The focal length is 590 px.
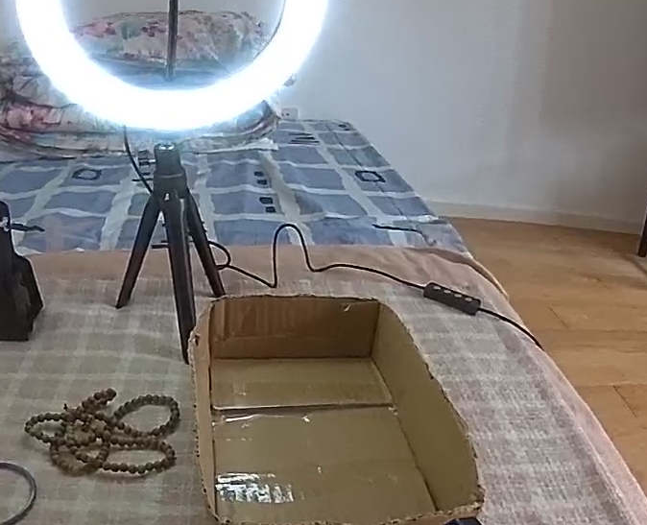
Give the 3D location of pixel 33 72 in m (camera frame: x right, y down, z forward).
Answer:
(-0.618, -0.446, 1.159)

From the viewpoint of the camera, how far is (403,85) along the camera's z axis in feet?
6.069

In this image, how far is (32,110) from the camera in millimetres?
1190

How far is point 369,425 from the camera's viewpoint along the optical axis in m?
0.469

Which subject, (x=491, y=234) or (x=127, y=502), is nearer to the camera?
(x=127, y=502)

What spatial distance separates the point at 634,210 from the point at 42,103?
2087mm

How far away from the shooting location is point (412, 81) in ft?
6.060

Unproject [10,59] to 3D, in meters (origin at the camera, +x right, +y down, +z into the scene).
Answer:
(-0.663, -0.478, 1.129)

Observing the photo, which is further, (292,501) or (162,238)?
(162,238)

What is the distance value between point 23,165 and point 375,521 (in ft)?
3.817

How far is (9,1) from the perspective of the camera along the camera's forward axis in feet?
4.831

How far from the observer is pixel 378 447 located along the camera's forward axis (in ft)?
1.466

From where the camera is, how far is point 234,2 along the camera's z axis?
1.646 meters

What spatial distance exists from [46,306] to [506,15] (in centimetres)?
174.6

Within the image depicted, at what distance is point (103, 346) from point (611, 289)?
61.36 inches

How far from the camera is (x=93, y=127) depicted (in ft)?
4.077

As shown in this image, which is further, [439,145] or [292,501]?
[439,145]

